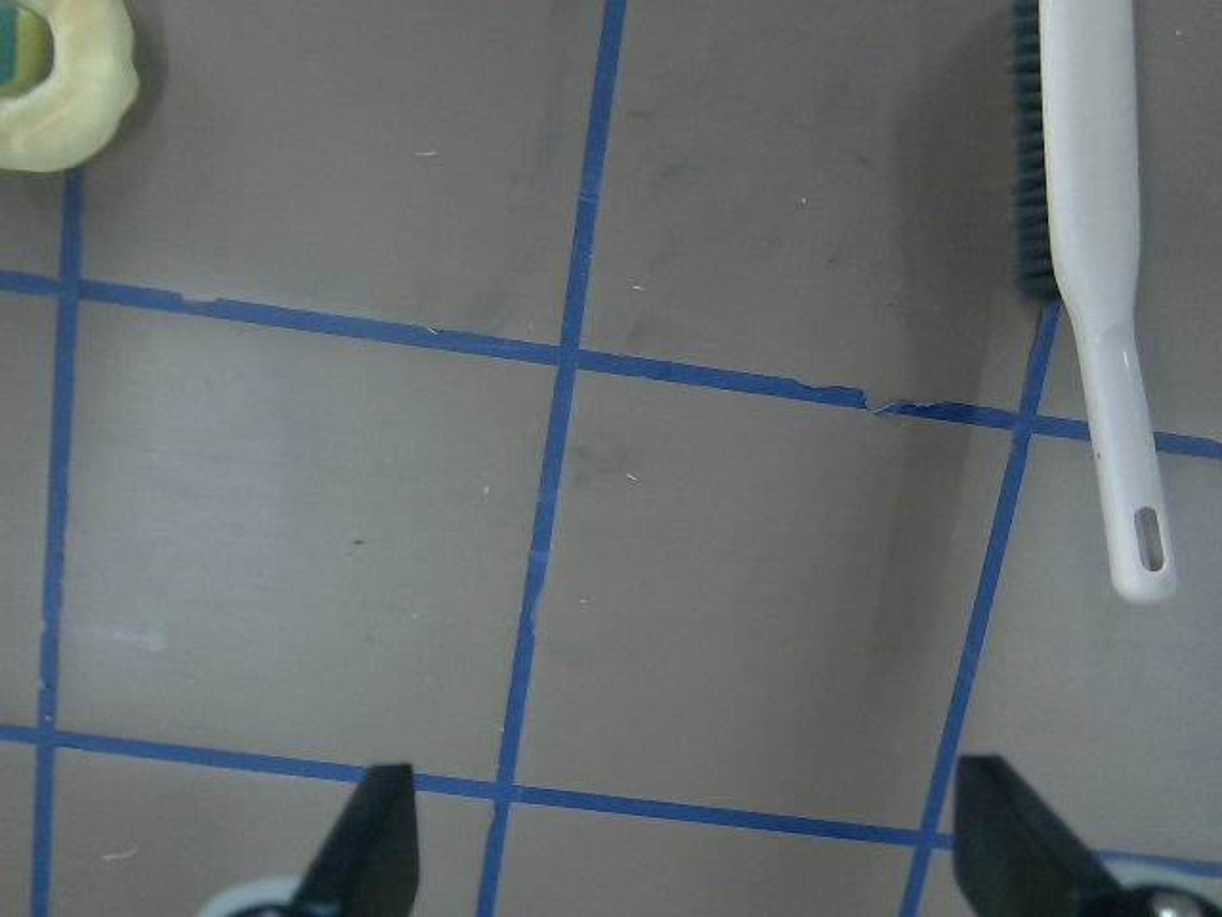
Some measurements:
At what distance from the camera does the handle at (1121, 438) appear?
Around 38.7 cm
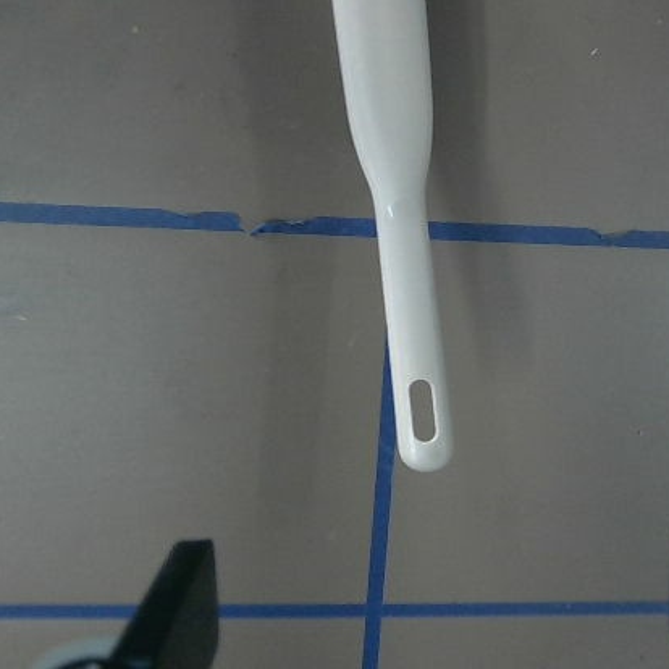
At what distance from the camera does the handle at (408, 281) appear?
Around 33.3 cm
